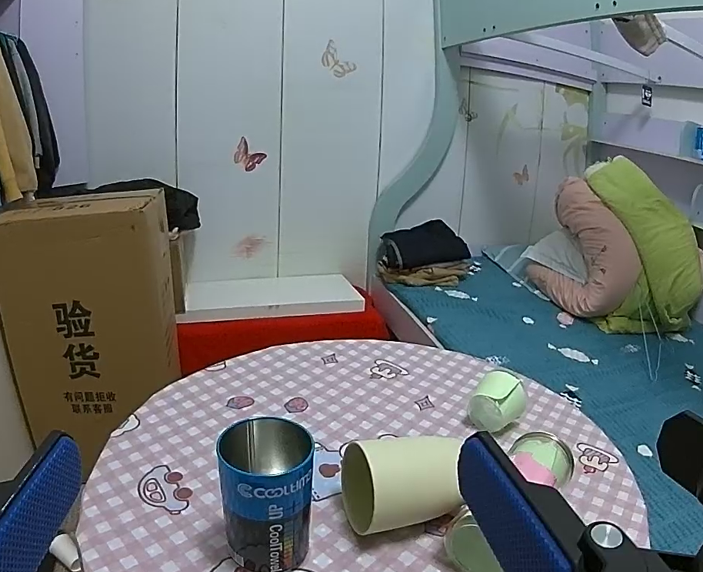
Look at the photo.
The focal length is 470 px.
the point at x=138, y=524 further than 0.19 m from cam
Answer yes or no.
Yes

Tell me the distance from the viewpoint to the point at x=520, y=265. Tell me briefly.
It's roughly 1.91 m from the lens.

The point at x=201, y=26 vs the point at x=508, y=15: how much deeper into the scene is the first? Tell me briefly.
Estimated 0.23 m.

